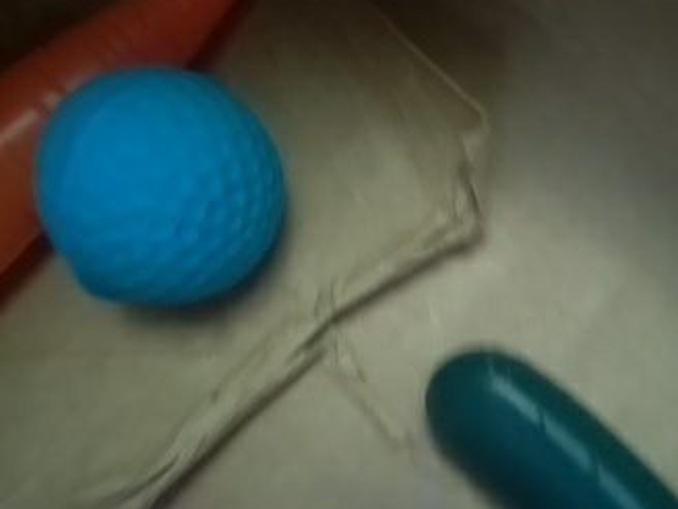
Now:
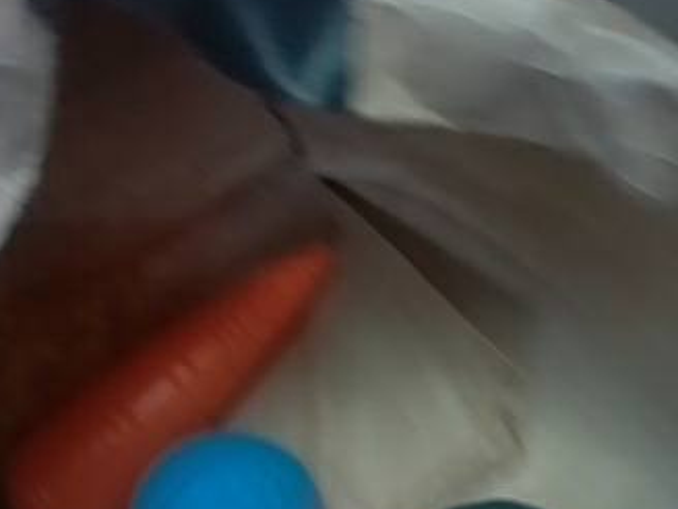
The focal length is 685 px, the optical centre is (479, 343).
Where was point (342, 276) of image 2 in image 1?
[265, 2]
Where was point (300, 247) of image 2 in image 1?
out of view
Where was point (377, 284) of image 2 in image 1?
[309, 14]
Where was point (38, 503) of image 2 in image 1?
out of view
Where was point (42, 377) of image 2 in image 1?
out of view
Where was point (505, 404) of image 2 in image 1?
[465, 168]
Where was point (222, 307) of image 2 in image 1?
[105, 25]
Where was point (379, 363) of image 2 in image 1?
[309, 112]
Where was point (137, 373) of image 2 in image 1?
out of view
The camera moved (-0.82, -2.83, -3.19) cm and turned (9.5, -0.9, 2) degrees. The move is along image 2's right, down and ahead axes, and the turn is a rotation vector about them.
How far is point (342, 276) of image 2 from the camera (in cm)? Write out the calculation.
Match in image 1: (265, 2)
Lens distortion: too large to triangulate
Depth by eye ≈ 18.4 cm
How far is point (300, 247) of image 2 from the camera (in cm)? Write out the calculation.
Match in image 1: out of view, so can't triangulate
Depth by eye ≈ 18.1 cm
